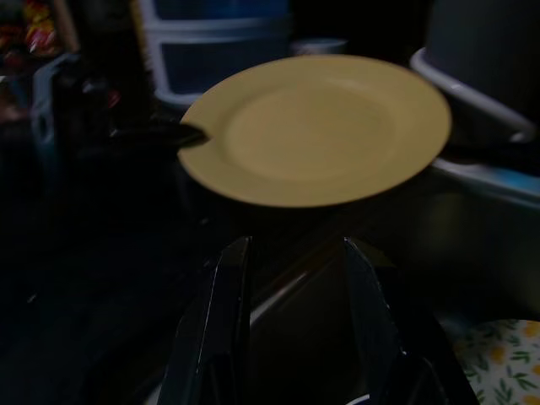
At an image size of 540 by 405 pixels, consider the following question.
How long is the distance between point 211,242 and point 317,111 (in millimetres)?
157

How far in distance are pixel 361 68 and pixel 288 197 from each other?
0.18m

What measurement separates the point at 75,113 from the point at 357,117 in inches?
8.48

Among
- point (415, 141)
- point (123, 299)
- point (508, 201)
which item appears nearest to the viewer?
point (123, 299)

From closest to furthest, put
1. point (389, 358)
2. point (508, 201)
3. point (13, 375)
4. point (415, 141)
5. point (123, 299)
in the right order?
point (389, 358), point (13, 375), point (123, 299), point (415, 141), point (508, 201)

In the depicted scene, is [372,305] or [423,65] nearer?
[372,305]

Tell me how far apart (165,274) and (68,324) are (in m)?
0.06

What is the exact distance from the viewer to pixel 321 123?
0.30 metres

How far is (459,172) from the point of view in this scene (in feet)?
1.14

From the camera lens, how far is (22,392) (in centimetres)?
14.6

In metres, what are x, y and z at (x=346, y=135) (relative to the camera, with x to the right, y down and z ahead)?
(0.065, -0.049, 0.283)

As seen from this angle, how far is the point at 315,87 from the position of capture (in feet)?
1.10

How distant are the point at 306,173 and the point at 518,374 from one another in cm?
27.2

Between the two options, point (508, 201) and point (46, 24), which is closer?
point (508, 201)

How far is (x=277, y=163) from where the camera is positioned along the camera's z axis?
0.27 m

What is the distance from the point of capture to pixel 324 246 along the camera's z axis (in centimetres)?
25.8

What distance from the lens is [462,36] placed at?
1.008ft

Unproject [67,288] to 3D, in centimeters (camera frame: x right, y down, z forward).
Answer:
(-11.8, 5.5, 19.9)

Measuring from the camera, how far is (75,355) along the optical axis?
0.529 ft

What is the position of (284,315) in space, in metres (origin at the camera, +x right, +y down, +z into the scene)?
(0.011, 0.081, 0.229)

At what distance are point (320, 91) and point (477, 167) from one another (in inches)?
7.06

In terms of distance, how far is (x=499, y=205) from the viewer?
320mm

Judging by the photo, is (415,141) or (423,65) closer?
(415,141)
